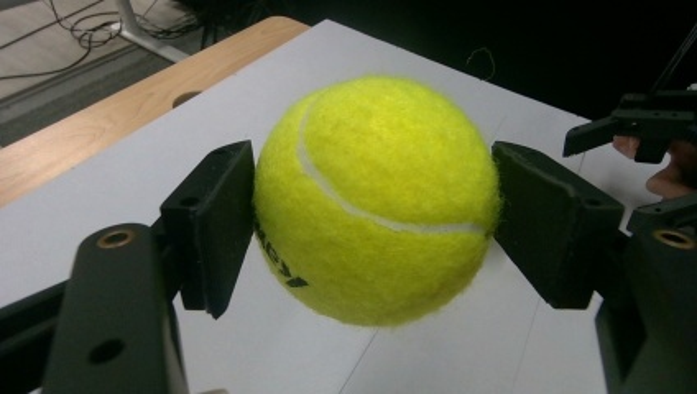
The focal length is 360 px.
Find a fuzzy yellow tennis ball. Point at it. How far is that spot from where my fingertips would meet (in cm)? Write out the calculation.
Where the fingertips would meet: pixel (363, 181), depth ≈ 10.8 cm
Fuzzy yellow tennis ball: pixel (375, 187), depth ≈ 6.3 cm
Forward = object depth - fingertip depth = 6.3 - 10.8 = -4.5 cm
Right of the fingertips ≈ 0.0 cm
Down from the fingertips ≈ 0.3 cm
Total distance = √(forward² + right² + down²) = √((-4.5)² + 0.0² + 0.3²) = 4.5 cm
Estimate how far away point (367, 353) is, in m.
0.237
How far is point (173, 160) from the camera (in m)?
0.333
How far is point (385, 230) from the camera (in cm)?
6.4
